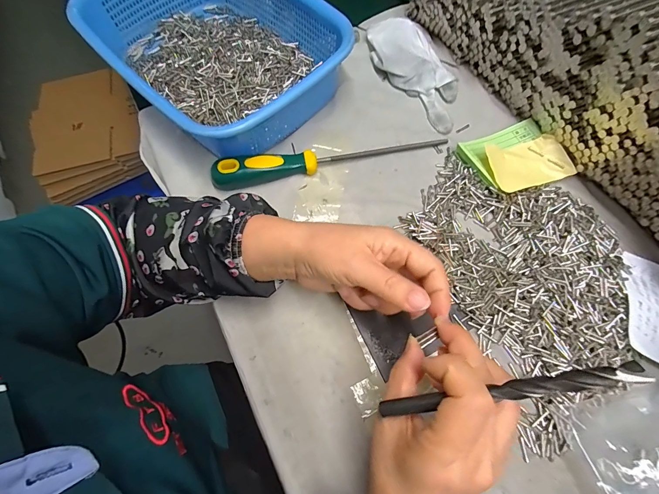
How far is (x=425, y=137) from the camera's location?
37.6 cm

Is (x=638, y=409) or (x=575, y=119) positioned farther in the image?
(x=575, y=119)

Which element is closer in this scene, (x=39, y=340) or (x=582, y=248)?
(x=39, y=340)

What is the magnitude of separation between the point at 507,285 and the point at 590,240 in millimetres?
89

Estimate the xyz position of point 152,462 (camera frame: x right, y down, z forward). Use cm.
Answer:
(-11.4, 14.0, 21.7)

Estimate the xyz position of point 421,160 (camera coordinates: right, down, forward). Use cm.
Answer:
(10.0, -9.4, 36.6)

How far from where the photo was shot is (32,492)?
0.15 meters

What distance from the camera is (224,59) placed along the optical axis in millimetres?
393

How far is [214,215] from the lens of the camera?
26.1cm

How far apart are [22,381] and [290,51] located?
0.40 meters

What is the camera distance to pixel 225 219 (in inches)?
10.21

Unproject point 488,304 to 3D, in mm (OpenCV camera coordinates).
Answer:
(139, 50, 294)

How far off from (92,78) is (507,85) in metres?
0.89

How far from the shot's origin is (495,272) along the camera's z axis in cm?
31.2

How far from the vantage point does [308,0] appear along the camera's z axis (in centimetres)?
36.4

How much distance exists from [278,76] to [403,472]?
0.39 metres

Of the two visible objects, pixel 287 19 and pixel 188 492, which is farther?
pixel 287 19

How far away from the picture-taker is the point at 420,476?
0.17 meters

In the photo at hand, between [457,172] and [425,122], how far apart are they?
2.93 inches

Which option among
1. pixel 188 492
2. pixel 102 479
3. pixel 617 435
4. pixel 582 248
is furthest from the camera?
pixel 582 248

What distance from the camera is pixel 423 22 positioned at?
1.405 ft

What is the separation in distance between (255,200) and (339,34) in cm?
20.7

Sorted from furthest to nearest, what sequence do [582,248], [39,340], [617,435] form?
[582,248], [617,435], [39,340]
